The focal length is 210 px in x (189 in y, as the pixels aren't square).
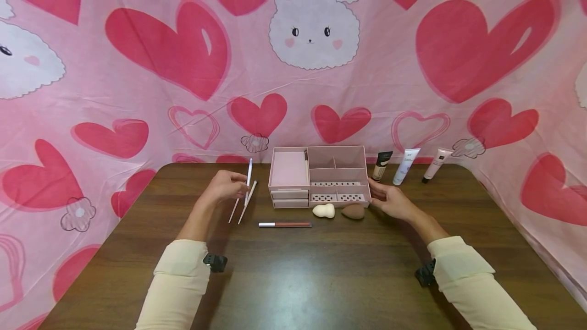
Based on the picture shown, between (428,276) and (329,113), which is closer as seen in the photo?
(428,276)

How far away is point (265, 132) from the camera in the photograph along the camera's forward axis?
62.0 cm

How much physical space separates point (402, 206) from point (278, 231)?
293 mm

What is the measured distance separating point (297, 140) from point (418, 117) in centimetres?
32.8

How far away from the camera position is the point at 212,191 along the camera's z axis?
1.410 ft

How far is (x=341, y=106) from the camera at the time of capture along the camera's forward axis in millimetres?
526

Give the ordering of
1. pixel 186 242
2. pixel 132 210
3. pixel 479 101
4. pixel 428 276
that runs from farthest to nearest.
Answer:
pixel 132 210 → pixel 479 101 → pixel 428 276 → pixel 186 242

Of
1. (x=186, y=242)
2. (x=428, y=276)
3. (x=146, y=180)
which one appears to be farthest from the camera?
(x=146, y=180)

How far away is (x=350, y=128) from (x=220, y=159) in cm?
43.8

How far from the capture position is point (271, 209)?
22.78 inches

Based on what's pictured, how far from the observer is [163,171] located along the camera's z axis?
2.350 ft

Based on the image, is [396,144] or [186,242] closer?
[186,242]

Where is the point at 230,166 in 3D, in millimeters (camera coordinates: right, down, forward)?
(-229, 11, 767)

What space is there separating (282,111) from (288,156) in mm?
136

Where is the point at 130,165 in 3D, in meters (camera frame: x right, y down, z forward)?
(-0.472, 0.005, 0.612)

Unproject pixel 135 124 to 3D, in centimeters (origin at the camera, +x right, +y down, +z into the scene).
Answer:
(-41.2, -11.3, 55.3)

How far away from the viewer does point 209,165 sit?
74.4 centimetres

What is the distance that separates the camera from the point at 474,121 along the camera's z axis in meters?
0.555

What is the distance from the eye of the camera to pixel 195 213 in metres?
0.393

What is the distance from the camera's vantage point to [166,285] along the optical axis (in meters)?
0.309

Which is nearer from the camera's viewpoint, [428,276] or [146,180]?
[428,276]

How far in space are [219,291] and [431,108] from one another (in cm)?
66.8

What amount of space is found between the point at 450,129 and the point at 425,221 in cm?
32.5
